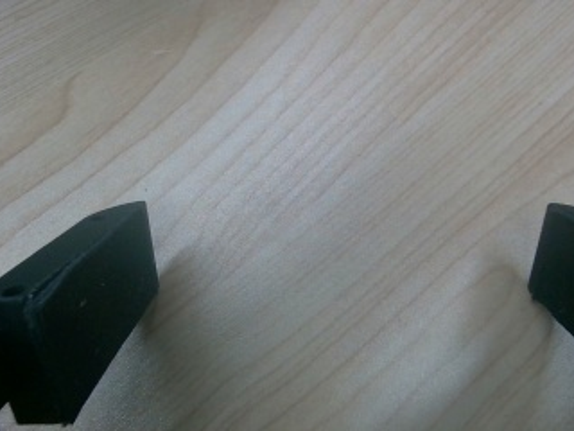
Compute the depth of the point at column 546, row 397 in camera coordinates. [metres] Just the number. 0.108
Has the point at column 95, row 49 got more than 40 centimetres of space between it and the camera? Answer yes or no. No.
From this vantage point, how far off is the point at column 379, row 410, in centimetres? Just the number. 11.0
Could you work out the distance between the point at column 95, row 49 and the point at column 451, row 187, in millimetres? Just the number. 149
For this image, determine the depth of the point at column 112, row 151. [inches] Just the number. 5.7
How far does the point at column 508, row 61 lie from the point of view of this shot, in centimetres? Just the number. 14.9
